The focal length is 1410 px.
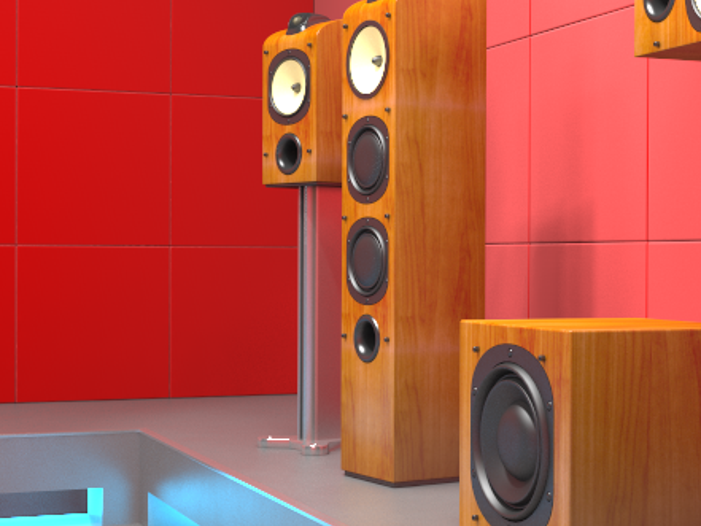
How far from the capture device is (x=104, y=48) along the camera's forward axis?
4531 mm

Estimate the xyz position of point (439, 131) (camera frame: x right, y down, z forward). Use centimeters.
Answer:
(18, -27, 289)

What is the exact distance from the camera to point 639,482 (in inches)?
82.2

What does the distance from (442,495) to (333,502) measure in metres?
0.24

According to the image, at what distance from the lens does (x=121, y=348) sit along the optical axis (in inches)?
179

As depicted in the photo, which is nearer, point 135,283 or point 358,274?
point 358,274

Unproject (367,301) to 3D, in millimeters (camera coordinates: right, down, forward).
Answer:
(36, 79, 2917)

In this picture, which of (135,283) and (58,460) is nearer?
(58,460)

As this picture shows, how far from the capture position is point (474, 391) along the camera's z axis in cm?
232

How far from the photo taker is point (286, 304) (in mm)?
4766

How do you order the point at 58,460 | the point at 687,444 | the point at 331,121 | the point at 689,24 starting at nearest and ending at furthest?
the point at 687,444
the point at 689,24
the point at 331,121
the point at 58,460

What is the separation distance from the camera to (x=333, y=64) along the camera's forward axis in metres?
3.34

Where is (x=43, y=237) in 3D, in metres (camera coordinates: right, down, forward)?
(-0.98, -0.08, 4.46)

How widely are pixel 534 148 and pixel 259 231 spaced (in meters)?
1.55

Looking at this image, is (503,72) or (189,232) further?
(189,232)

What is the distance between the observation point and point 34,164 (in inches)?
175

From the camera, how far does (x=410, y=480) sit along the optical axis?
286 cm

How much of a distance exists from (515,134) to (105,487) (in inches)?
55.9

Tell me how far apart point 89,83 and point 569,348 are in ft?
9.24

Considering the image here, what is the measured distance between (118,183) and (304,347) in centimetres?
139

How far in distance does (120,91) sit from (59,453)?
53.8 inches

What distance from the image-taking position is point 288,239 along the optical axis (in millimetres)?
4768

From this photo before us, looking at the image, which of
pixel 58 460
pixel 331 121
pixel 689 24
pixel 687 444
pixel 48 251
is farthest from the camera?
pixel 48 251
